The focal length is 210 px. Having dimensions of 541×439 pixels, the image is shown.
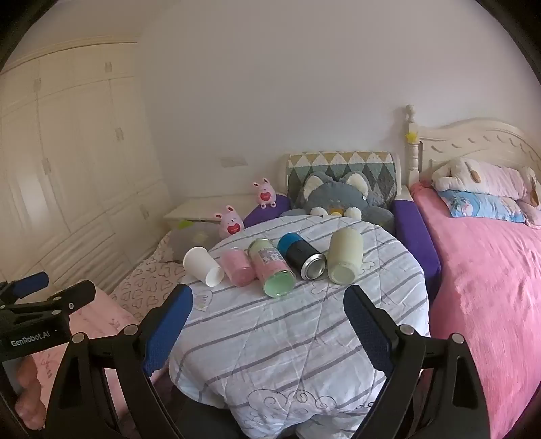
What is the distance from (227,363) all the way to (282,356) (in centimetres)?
9.0

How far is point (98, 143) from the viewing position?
128.1 cm

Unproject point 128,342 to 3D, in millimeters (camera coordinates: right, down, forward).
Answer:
(-55, 44, 62)

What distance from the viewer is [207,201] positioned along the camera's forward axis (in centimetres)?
182.8

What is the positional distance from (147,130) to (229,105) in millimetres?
1020

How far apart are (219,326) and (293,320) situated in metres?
0.14

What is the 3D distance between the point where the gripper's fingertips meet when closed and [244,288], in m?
0.32

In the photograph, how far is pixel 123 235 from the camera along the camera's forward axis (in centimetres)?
164.2

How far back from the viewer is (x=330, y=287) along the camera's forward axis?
0.39m

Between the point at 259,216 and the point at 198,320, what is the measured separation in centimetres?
75.9

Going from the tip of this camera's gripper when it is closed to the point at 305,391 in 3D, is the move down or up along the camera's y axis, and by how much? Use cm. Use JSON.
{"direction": "down", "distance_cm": 18.5}

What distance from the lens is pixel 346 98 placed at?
1015 mm

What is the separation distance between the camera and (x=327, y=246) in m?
0.51

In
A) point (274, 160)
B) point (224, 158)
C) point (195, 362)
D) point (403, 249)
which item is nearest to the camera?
point (195, 362)

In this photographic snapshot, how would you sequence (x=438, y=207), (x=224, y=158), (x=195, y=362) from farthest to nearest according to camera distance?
(x=224, y=158) → (x=438, y=207) → (x=195, y=362)

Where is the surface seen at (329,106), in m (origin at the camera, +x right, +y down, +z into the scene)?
(0.395, -0.784, 1.094)

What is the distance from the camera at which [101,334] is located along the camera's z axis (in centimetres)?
55.9

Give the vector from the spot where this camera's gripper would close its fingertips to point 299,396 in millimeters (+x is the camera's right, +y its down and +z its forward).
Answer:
(45, 192, 92)

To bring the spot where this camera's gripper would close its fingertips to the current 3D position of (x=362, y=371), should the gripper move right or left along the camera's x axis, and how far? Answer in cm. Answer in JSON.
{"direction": "right", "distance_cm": 13.6}

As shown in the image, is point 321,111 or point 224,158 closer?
point 321,111

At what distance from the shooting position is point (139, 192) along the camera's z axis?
5.809 feet

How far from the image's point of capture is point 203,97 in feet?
4.57

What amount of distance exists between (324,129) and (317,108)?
0.15 metres

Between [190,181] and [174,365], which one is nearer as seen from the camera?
[174,365]

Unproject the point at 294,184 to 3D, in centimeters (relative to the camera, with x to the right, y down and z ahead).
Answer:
(17.4, -28.8, 125.3)

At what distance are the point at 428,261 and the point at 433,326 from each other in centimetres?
23.4

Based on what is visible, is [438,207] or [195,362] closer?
[195,362]
